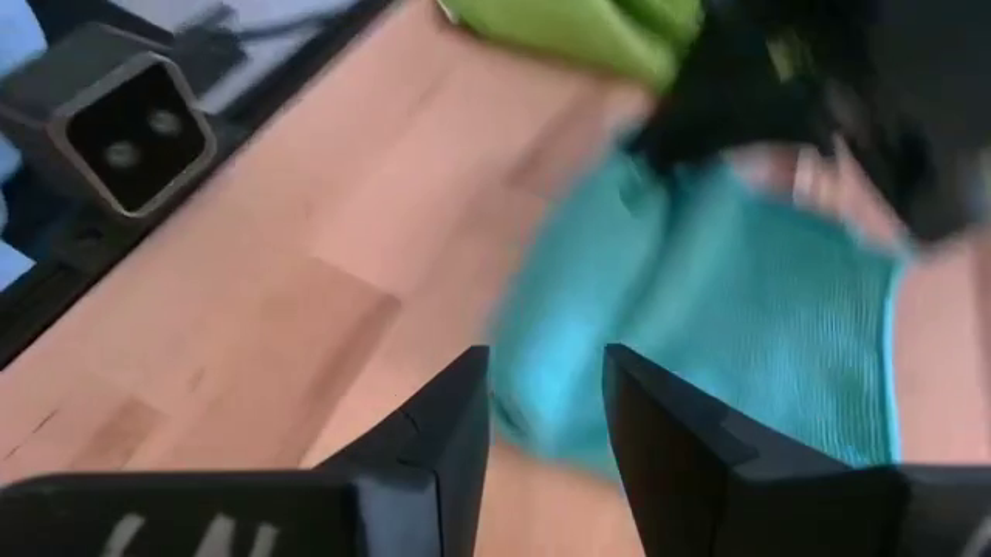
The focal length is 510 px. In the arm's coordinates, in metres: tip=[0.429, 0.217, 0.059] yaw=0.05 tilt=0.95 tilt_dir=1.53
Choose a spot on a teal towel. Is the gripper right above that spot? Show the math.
Teal towel: pixel (692, 271)
Going straight down, the gripper lands at: (506, 445)
Offset right in the picture ≈ 0.072 m
Offset up in the picture ≈ 0.066 m
Picture right, in the arm's axes = (cos(yaw), sin(yaw)) = (cos(0.05), sin(0.05)) = (0.999, 0.050)
Picture up, in the arm's axes = (-sin(yaw), cos(yaw)) = (-0.050, 0.999)
Move = offset right × picture right + offset up × picture up = 0.072 × (0.999, 0.050) + 0.066 × (-0.050, 0.999) = (0.069, 0.070) m
New position = tip + move = (0.429, 0.217) + (0.069, 0.070) = (0.498, 0.287) m
Distance to move = √(0.069² + 0.070²) = 0.098 m
Lined up (within 0.02 m)? 0.098 ≥ 0.02, so no
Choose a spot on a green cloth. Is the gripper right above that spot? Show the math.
Green cloth: pixel (624, 36)
Going straight down, the gripper lands at: (506, 445)
Offset right in the picture ≈ 0.055 m
Offset up in the picture ≈ 0.192 m
Picture right, in the arm's axes = (cos(yaw), sin(yaw)) = (cos(0.05), sin(0.05)) = (0.999, 0.050)
Picture up, in the arm's axes = (-sin(yaw), cos(yaw)) = (-0.050, 0.999)
Move = offset right × picture right + offset up × picture up = 0.055 × (0.999, 0.050) + 0.192 × (-0.050, 0.999) = (0.045, 0.195) m
New position = tip + move = (0.429, 0.217) + (0.045, 0.195) = (0.474, 0.412) m
Distance to move = √(0.045² + 0.195²) = 0.200 m
Lined up (within 0.02 m)? 0.200 ≥ 0.02, so no
